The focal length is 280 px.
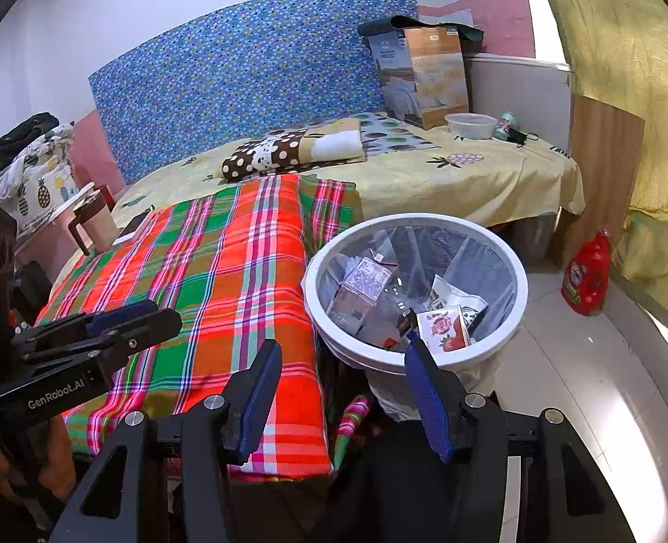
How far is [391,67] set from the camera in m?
1.075

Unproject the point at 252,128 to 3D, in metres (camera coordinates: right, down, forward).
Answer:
(-0.450, -0.791, 1.379)

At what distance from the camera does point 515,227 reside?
35.20 inches

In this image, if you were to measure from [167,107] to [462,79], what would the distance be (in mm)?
1530

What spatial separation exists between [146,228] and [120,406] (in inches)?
17.74

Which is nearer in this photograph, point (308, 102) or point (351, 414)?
point (351, 414)

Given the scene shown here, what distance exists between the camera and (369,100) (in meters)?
1.382

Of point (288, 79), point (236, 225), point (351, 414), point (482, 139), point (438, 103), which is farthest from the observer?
point (288, 79)

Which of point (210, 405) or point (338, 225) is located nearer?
point (210, 405)

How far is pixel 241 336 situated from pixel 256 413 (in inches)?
7.47

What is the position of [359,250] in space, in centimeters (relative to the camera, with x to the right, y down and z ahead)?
(3.4, -2.8, 38.3)

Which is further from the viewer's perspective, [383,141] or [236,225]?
[383,141]

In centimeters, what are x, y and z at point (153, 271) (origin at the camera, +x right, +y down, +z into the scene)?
(-28.8, -0.1, 38.7)

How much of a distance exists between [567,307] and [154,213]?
129.6 centimetres

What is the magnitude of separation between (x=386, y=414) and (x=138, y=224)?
2.090 ft

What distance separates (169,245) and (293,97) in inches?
49.11

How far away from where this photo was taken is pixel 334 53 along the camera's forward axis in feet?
3.906

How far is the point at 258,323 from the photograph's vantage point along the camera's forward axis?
0.264m

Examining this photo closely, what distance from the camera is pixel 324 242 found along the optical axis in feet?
1.841

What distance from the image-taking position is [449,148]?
0.852 meters

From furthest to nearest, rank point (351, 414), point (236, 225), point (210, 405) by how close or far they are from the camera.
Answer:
1. point (236, 225)
2. point (351, 414)
3. point (210, 405)

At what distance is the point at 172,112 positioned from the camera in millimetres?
1204

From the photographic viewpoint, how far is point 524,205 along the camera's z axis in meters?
0.699
